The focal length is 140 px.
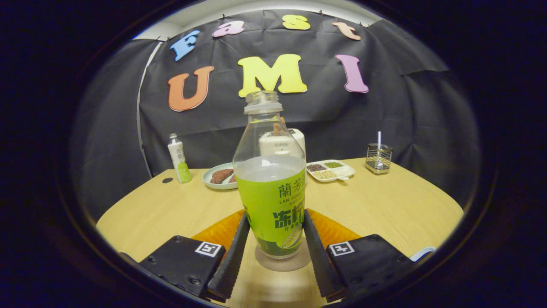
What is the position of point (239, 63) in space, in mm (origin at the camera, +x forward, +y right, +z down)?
(530, -196, -552)

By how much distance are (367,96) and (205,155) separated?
971 millimetres

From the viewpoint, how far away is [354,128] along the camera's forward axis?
0.631 meters

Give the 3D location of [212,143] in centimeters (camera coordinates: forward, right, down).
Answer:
(65.2, -33.3, -7.8)

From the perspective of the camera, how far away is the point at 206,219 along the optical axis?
0.819ft

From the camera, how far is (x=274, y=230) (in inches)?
4.19

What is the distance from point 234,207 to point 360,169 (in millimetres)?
478

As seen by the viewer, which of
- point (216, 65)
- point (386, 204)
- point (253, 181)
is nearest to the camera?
point (253, 181)

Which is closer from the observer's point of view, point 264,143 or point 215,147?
point 264,143

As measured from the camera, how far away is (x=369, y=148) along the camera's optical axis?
17.21 inches

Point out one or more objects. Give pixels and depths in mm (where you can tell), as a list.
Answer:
- small white-green bottle (179, 158): 423 mm
- orange mat (213, 233): 89 mm
- white box (295, 143)
- wooden table (384, 205): 238 mm
- clear bottle (273, 179)
- cup (423, 253)

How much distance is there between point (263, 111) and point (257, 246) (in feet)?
0.761

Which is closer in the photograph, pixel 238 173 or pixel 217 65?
pixel 238 173

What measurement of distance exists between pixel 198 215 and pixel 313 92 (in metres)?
0.706

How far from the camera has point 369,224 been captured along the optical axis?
195 mm

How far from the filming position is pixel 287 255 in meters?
0.126

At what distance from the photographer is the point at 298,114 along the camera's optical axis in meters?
0.614

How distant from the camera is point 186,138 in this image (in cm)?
63.6
